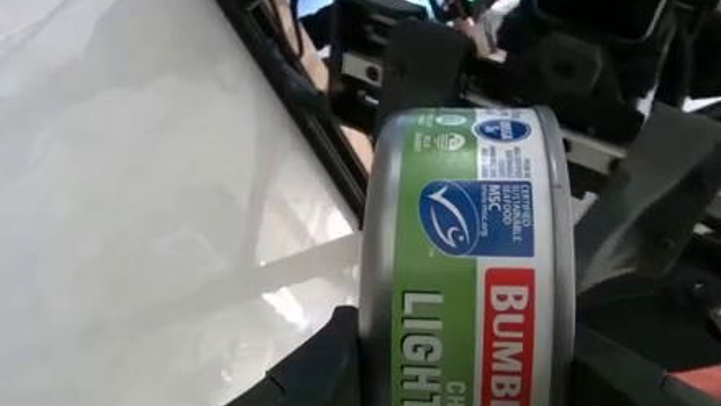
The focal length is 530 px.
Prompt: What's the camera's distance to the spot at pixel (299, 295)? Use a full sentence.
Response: The spot at pixel (299, 295) appears at a camera distance of 0.525 metres.

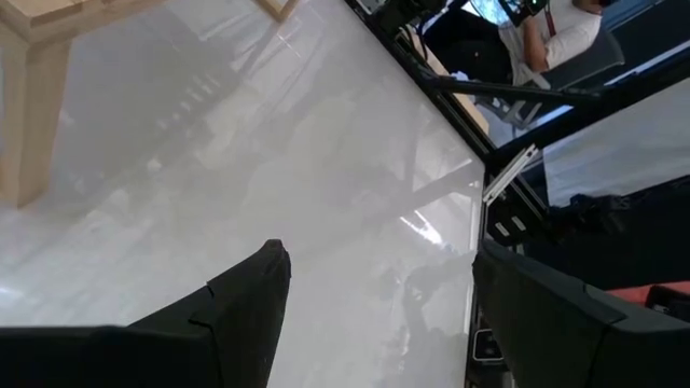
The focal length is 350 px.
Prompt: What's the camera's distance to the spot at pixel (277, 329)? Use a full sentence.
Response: The spot at pixel (277, 329) appears at a camera distance of 0.093 metres.

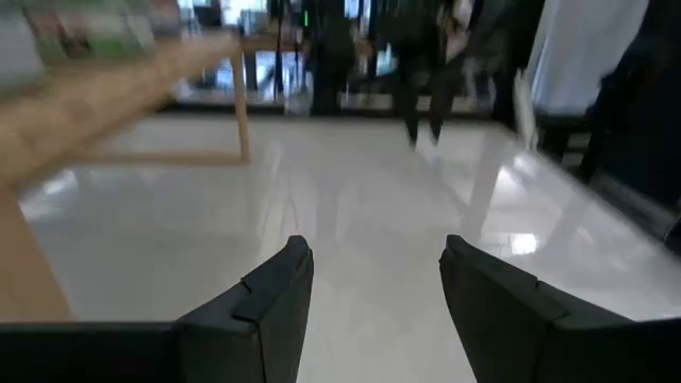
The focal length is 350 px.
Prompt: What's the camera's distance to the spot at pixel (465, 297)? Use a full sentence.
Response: The spot at pixel (465, 297) appears at a camera distance of 0.086 metres.

